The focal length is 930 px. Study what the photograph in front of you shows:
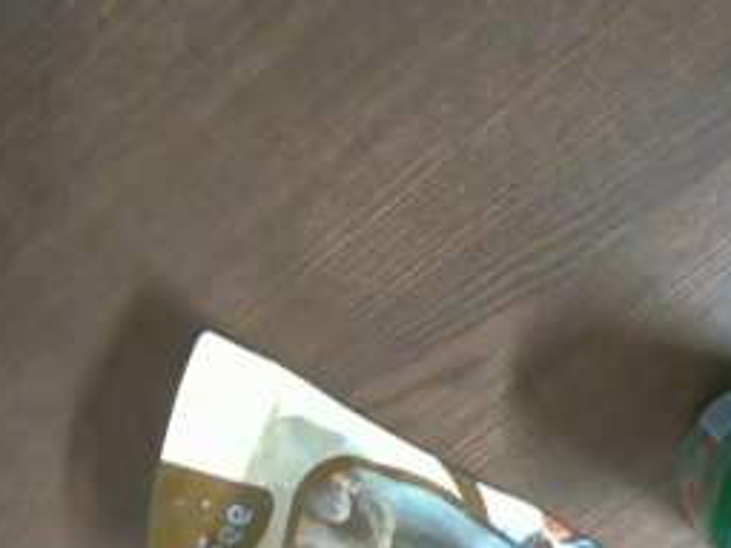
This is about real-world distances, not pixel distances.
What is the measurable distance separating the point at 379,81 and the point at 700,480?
0.581 ft

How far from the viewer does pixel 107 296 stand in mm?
361

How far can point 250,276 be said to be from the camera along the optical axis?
1.155 ft

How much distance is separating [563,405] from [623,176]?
8.6 centimetres

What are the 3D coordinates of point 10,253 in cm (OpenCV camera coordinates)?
(-13.5, -0.8, 36.6)

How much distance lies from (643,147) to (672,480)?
4.79 inches

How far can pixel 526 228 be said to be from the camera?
1.099 feet

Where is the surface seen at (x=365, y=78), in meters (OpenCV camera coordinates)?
(0.001, -0.071, 0.340)

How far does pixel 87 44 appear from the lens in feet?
1.164

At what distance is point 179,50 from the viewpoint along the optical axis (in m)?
0.350

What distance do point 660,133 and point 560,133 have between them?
0.036 metres

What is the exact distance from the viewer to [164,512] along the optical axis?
0.319m

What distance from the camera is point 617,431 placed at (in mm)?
336

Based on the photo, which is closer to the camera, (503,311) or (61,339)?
(503,311)

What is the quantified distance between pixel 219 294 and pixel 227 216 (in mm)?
29

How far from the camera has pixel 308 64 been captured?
343 mm

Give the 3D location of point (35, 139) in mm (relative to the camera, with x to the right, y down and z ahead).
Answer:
(-124, -51, 361)

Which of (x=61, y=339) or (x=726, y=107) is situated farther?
(x=61, y=339)

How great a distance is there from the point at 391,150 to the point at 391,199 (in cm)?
1.8

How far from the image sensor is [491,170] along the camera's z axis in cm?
33.5

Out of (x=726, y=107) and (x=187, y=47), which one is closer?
(x=726, y=107)
